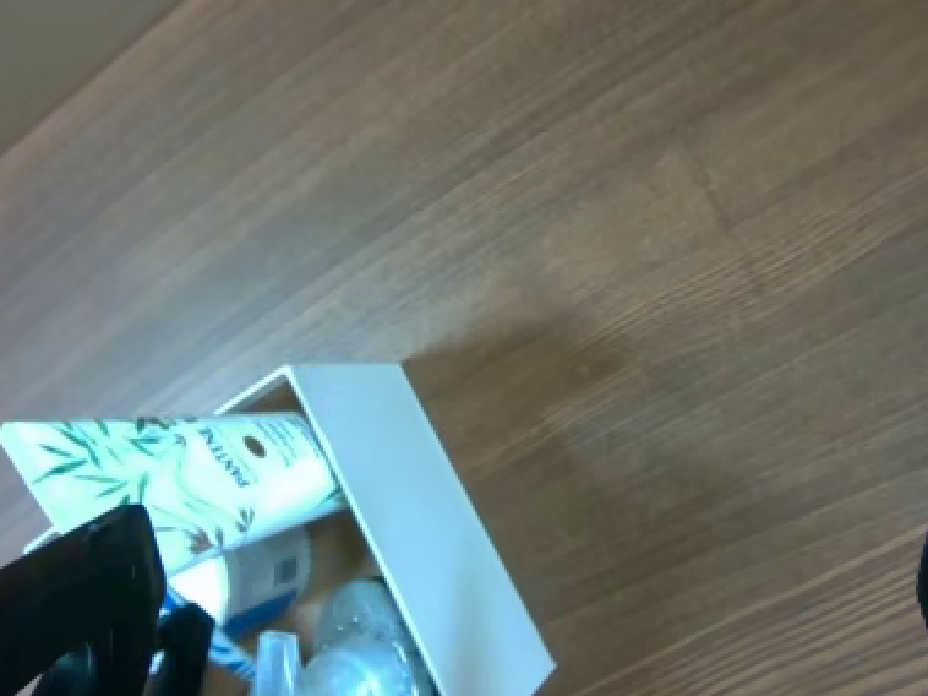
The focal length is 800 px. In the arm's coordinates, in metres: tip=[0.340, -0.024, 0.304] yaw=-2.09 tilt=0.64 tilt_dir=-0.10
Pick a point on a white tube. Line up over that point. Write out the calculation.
White tube: pixel (228, 476)
Where the gripper would land: (749, 416)
Gap right in the picture ~ -0.189 m
Gap up in the picture ~ -0.019 m
Picture right, in the arm's axes = (cos(yaw), sin(yaw)) = (cos(-2.09), sin(-2.09)) = (-0.496, -0.868)
Picture up, in the arm's axes = (-sin(yaw), cos(yaw)) = (0.868, -0.496)
Move = gap right * picture right + gap up * picture up = -0.189 * (-0.496, -0.868) + (-0.019) * (0.868, -0.496) = (0.077, 0.173) m
Goal = tip + move = (0.340, -0.024) + (0.077, 0.173) = (0.417, 0.149) m
Distance to move = sqrt(0.077**2 + 0.173**2) = 0.189 m
Lined up before the move (within 0.02 m)? 0.189 >= 0.02, so no
